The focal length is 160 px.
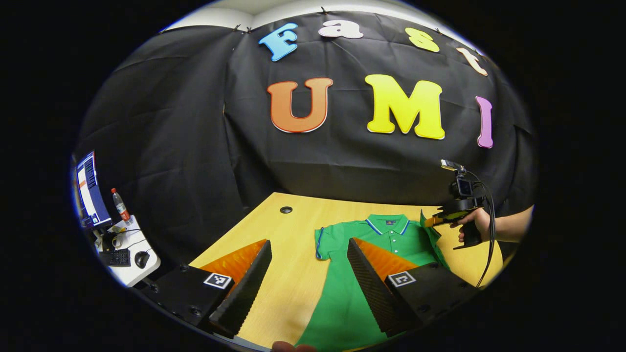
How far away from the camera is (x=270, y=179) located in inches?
30.99

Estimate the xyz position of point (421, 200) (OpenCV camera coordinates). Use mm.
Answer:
(508, 114, 591)

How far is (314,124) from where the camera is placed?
2.038 feet

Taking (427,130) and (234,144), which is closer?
(427,130)

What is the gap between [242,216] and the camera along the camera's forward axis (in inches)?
31.64

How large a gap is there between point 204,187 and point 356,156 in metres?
0.700

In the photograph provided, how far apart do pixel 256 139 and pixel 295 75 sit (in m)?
0.392

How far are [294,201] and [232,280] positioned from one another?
0.635m

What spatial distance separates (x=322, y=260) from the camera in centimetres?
36.3

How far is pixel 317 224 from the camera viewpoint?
0.530 metres

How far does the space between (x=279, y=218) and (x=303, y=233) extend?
0.133m

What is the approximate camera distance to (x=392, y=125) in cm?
52.6

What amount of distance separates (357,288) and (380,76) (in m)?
0.803

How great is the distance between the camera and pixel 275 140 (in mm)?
690

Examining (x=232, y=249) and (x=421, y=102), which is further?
(x=421, y=102)

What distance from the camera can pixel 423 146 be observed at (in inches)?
20.17

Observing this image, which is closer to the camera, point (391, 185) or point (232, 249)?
point (232, 249)

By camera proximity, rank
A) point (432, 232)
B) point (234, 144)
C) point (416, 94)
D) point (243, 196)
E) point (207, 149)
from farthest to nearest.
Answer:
1. point (243, 196)
2. point (234, 144)
3. point (207, 149)
4. point (416, 94)
5. point (432, 232)

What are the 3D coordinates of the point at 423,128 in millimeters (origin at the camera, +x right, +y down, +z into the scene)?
(449, -226, 480)

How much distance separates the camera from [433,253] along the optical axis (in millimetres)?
305

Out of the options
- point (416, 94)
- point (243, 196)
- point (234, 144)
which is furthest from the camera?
point (243, 196)

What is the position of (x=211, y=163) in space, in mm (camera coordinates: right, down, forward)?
(-472, -82, 621)

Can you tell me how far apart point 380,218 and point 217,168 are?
2.473ft
